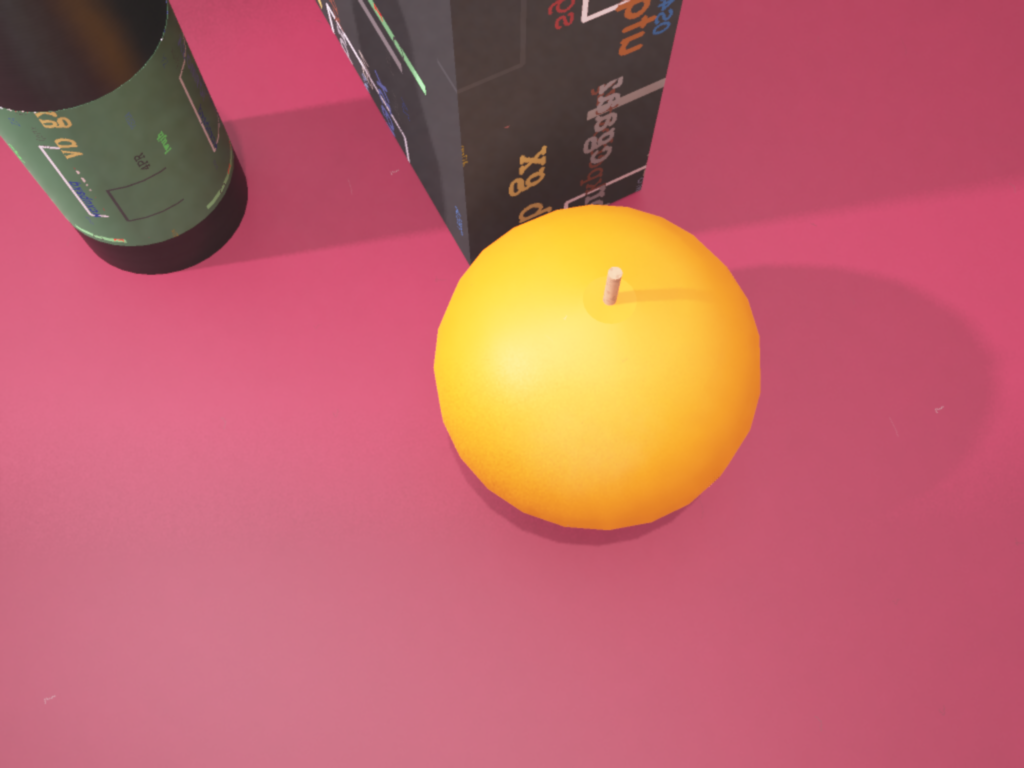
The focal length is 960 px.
**Distance of pixel (207, 358) from the lens? Tell me briefly.**
Pixel (207, 358) lies at roughly 24.4 centimetres from the camera.

**Distance of pixel (905, 125) from the lens? Tell me briefly.**
Pixel (905, 125) lies at roughly 27.1 centimetres from the camera.

**Distance of pixel (195, 173) from the lens? Tell me briefly.**
Pixel (195, 173) lies at roughly 22.9 centimetres from the camera.

**Distance of pixel (725, 301) from the lens? Tell me briefly.**
Pixel (725, 301) lies at roughly 18.7 centimetres from the camera.

**Distance of pixel (590, 69) from the lens? Tell me briefly.**
Pixel (590, 69) lies at roughly 20.3 centimetres from the camera.

